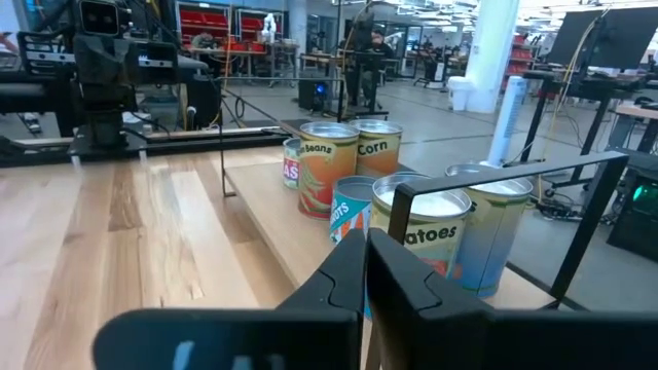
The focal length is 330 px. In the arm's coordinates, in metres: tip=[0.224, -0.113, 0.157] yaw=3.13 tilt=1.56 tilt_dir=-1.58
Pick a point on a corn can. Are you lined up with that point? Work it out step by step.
Corn can: pixel (380, 137)
Where the gripper would land if it went straight down: below the picture
Gap right in the picture ≈ 0.044 m
Gap up in the picture ≈ 0.277 m
Picture right, in the arm's axes = (cos(yaw), sin(yaw)) = (cos(3.13), sin(3.13)) = (-1.000, 0.012)
Picture up, in the arm's axes = (-sin(yaw), cos(yaw)) = (-0.012, -1.000)
Move = gap right · picture right + gap up · picture up = 0.044 · (-1.000, 0.012) + 0.277 · (-0.012, -1.000) = (-0.047, -0.276) m
New position = tip + move = (0.224, -0.113) + (-0.047, -0.276) = (0.177, -0.389) m
Distance to move = √((-0.047)² + (-0.276)²) = 0.280 m
Lined up (within 0.02 m)? 0.280 ≥ 0.02, so no
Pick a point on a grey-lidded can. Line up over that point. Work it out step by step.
Grey-lidded can: pixel (289, 171)
Where the gripper would land if it went straight down: below the picture
Gap right in the picture ≈ -0.067 m
Gap up in the picture ≈ 0.346 m
Picture right, in the arm's axes = (cos(yaw), sin(yaw)) = (cos(3.13), sin(3.13)) = (-1.000, 0.012)
Picture up, in the arm's axes = (-sin(yaw), cos(yaw)) = (-0.012, -1.000)
Move = gap right · picture right + gap up · picture up = -0.067 · (-1.000, 0.012) + 0.346 · (-0.012, -1.000) = (0.063, -0.347) m
New position = tip + move = (0.224, -0.113) + (0.063, -0.347) = (0.287, -0.460) m
Distance to move = √(0.063² + (-0.347)²) = 0.353 m
Lined up before moving (within 0.02 m)? 0.353 ≥ 0.02, so no
